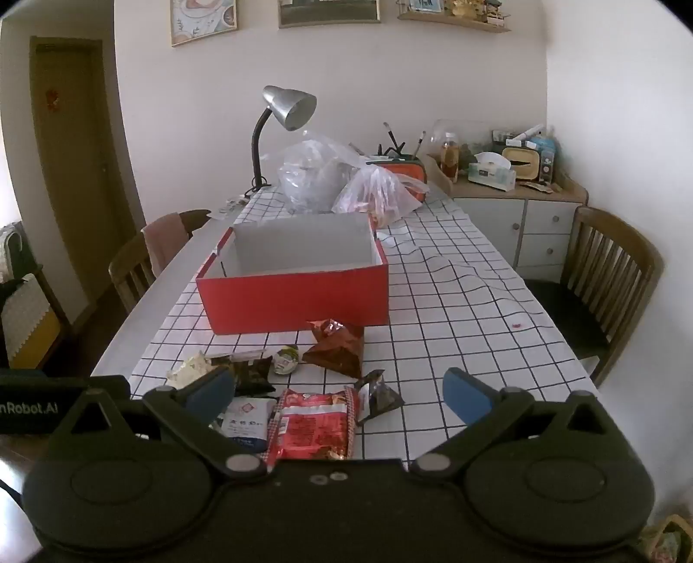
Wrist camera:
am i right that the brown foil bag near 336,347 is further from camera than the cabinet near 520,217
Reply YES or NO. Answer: NO
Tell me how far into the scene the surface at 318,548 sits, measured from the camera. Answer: approx. 3.6 cm
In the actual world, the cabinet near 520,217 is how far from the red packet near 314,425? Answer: approx. 102.8 cm
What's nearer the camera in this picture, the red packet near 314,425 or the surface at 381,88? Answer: the red packet near 314,425
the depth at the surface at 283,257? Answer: approx. 64.9 cm
